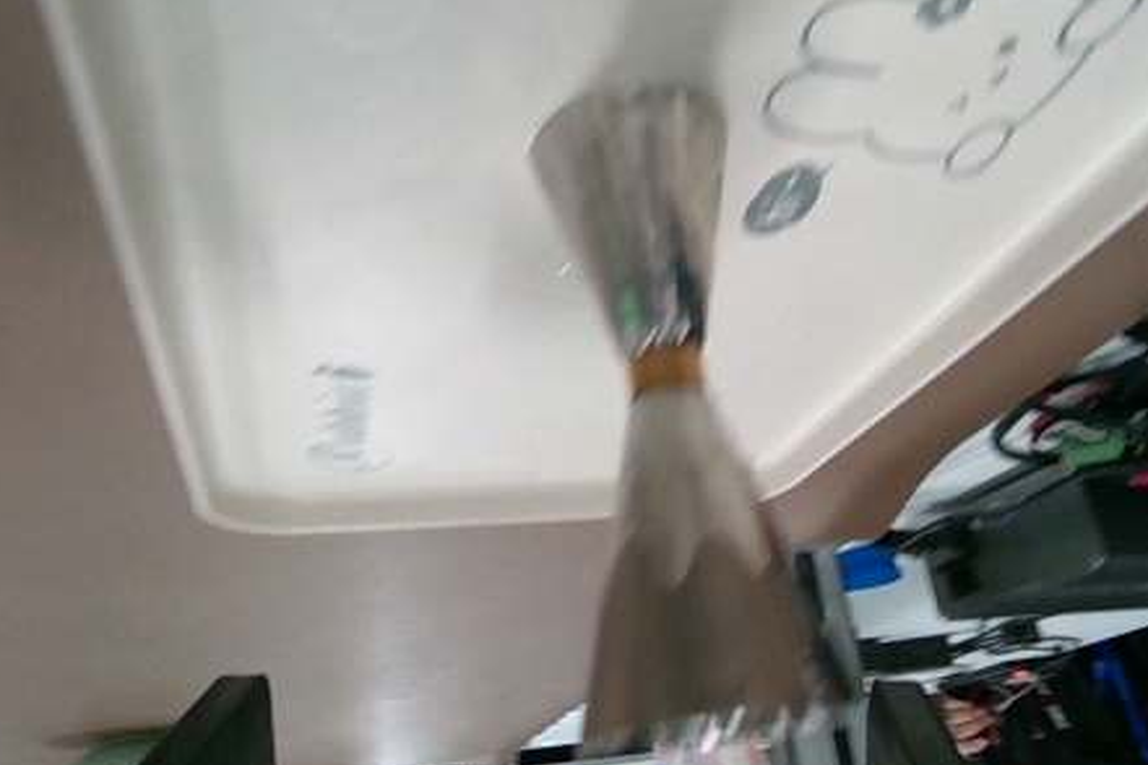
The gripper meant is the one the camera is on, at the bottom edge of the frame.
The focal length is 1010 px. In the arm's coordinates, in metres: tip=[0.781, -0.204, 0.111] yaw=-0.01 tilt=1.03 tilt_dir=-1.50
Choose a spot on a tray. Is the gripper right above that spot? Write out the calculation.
Tray: pixel (313, 61)
Going straight down, the gripper lands at: (501, 178)
Gap right in the picture ≈ -0.027 m
Gap up in the picture ≈ 0.041 m
Picture right, in the arm's axes = (cos(yaw), sin(yaw)) = (cos(-0.01), sin(-0.01)) = (1.000, -0.010)
Picture up, in the arm's axes = (-sin(yaw), cos(yaw)) = (0.010, 1.000)
Move = gap right · picture right + gap up · picture up = -0.027 · (1.000, -0.010) + 0.041 · (0.010, 1.000) = (-0.027, 0.041) m
New position = tip + move = (0.781, -0.204) + (-0.027, 0.041) = (0.754, -0.163) m
Distance to move = √((-0.027)² + 0.041²) = 0.049 m
Lined up (within 0.02 m)? 0.049 ≥ 0.02, so no
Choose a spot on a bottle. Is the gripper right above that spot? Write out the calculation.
Bottle: pixel (665, 428)
Going straight down, the gripper lands at: (501, 178)
Gap right in the picture ≈ 0.024 m
Gap up in the picture ≈ 0.007 m (as if seen from straight overhead; perspective puts the point's pixel below the landing spot)
Picture right, in the arm's axes = (cos(yaw), sin(yaw)) = (cos(-0.01), sin(-0.01)) = (1.000, -0.010)
Picture up, in the arm's axes = (-sin(yaw), cos(yaw)) = (0.010, 1.000)
Move = gap right · picture right + gap up · picture up = 0.024 · (1.000, -0.010) + 0.007 · (0.010, 1.000) = (0.024, 0.007) m
New position = tip + move = (0.781, -0.204) + (0.024, 0.007) = (0.805, -0.197) m
Distance to move = √(0.024² + 0.007²) = 0.025 m
Lined up (within 0.02 m)? 0.025 ≥ 0.02, so no
